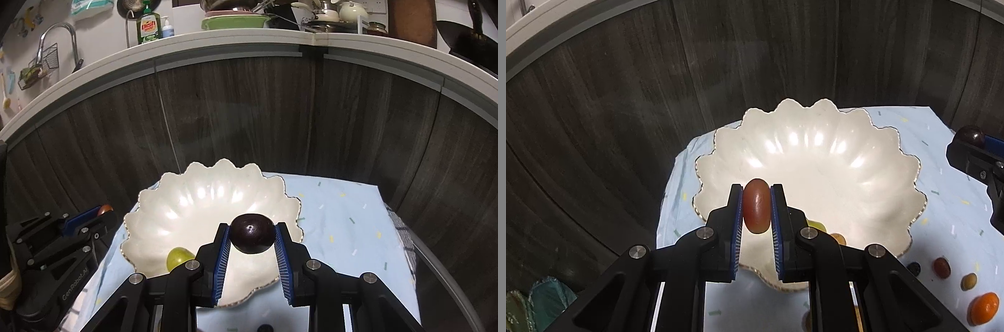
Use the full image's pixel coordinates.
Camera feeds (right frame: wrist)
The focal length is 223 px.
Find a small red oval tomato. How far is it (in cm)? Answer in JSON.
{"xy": [756, 210], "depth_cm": 10.6}
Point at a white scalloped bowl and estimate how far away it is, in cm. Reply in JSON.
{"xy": [831, 156], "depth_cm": 33.4}
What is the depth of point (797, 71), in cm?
55.0
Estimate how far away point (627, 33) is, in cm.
28.3
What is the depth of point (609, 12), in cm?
24.8
